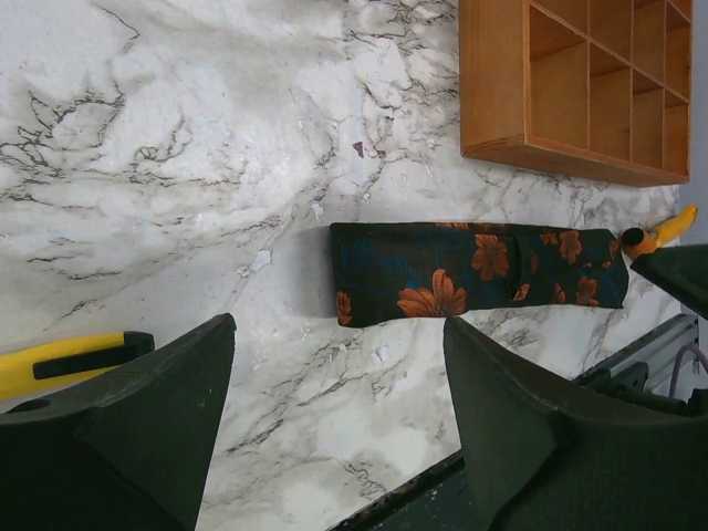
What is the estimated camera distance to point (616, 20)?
36.8 centimetres

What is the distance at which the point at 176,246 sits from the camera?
0.184m

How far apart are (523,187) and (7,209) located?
0.332 meters

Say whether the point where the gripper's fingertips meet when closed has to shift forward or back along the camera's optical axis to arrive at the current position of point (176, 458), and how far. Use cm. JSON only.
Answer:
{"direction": "back", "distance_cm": 4.8}

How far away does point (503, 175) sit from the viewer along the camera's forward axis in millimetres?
334

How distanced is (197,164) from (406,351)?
0.535 feet

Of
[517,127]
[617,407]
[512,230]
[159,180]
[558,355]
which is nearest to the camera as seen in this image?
[617,407]

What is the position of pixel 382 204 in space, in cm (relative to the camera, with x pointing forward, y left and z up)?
(25.6, -1.4, 3.9)

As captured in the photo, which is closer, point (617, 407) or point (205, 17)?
point (617, 407)

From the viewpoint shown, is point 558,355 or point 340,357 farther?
point 558,355

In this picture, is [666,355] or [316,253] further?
[666,355]

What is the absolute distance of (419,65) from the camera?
273mm

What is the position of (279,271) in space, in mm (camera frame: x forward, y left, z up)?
(215, 39, 0)

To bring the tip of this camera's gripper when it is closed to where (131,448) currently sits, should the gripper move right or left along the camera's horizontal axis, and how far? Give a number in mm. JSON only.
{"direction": "left", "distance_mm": 36}

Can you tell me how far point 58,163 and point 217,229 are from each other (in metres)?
0.063

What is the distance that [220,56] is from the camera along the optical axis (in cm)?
19.3

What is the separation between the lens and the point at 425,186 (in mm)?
279

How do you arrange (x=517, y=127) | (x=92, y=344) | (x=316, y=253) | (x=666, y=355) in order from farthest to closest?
(x=666, y=355) → (x=517, y=127) → (x=316, y=253) → (x=92, y=344)

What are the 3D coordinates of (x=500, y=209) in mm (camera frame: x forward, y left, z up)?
(333, -110, 47)

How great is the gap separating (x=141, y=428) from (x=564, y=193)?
40.3 centimetres

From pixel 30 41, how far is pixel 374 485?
267 mm

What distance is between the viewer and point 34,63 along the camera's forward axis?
151mm

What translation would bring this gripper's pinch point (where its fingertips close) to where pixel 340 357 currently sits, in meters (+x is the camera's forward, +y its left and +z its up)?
(0.091, 0.003, -0.029)

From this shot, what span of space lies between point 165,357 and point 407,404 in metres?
0.199

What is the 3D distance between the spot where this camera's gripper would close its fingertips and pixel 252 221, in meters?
0.082

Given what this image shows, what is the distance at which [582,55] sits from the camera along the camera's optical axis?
1.032 feet

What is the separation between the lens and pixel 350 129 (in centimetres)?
24.0
